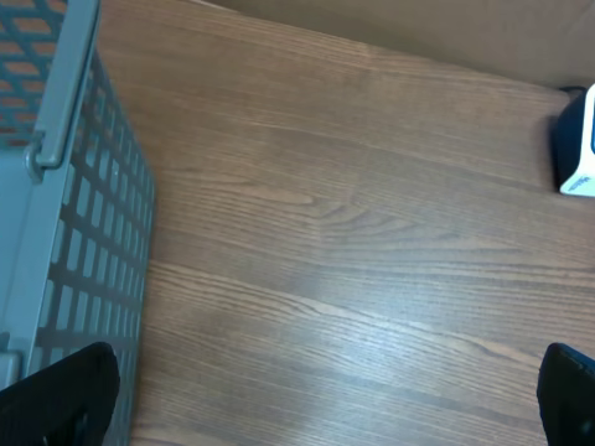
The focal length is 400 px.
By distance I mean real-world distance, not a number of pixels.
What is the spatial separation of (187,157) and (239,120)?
0.276 ft

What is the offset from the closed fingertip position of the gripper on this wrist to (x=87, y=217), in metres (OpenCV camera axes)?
(-0.149, -0.038, 0.190)

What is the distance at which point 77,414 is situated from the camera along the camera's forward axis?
84 mm

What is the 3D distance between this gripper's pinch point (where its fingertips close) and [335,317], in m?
0.374

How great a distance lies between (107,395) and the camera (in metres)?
0.094

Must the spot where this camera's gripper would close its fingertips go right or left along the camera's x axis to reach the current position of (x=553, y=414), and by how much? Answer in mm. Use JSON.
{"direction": "right", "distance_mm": 48}

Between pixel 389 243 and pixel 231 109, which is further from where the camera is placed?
pixel 231 109

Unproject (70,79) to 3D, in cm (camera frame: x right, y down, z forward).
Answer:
(-12.6, -8.0, 23.1)

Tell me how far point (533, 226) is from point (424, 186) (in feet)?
0.482

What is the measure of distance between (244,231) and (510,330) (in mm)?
334

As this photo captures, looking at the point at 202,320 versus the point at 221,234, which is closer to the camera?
the point at 202,320

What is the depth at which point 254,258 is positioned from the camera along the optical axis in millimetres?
481

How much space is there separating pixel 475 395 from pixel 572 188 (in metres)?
0.289

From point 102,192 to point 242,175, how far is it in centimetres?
22.0

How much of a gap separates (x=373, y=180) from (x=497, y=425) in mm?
314

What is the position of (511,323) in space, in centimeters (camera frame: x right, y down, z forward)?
(25.1, 11.8, 45.5)

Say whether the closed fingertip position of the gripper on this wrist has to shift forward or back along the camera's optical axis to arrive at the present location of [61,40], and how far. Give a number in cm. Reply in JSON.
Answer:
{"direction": "forward", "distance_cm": 14.5}

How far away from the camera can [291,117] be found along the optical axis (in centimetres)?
54.2

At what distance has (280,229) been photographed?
492 mm

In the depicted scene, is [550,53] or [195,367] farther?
[550,53]

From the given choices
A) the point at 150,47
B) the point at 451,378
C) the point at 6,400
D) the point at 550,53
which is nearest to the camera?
the point at 6,400

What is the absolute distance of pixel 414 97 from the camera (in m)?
0.552

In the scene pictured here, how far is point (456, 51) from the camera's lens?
1.826ft

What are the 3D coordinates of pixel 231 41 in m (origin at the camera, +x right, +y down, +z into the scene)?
(-0.094, -0.260, 0.581)

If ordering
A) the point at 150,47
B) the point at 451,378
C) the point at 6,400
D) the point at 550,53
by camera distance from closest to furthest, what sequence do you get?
the point at 6,400 < the point at 451,378 < the point at 550,53 < the point at 150,47

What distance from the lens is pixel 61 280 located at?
0.822ft

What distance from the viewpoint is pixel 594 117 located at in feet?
1.490
